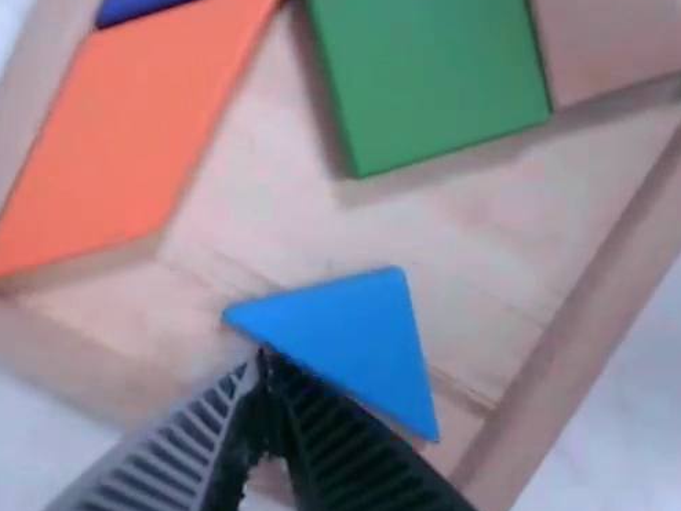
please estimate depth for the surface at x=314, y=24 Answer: The distance from the camera to the surface at x=314, y=24 is 12.2 centimeters.
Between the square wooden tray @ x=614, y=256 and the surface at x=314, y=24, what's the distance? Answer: A string stretched from the square wooden tray @ x=614, y=256 to the surface at x=314, y=24 would measure 7.7 centimeters.
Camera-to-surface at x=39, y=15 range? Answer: From the viewpoint of this photo, the surface at x=39, y=15 is 12.1 centimeters away.
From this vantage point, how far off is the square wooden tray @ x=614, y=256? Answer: The camera depth at the square wooden tray @ x=614, y=256 is 13.2 centimeters.
